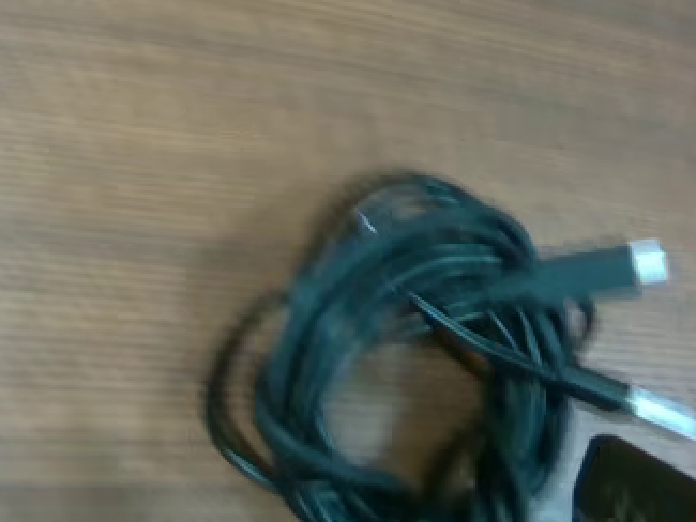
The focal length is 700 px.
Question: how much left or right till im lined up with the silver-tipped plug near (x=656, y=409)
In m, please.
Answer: For the silver-tipped plug near (x=656, y=409): 0.086 meters to the right.

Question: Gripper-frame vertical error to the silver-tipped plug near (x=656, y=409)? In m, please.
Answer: The up/down offset of the silver-tipped plug near (x=656, y=409) from the tool axis, in the gripper frame, is 0.029 meters down.

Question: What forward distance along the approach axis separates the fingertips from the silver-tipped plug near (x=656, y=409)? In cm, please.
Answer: 4.3 centimeters ahead.

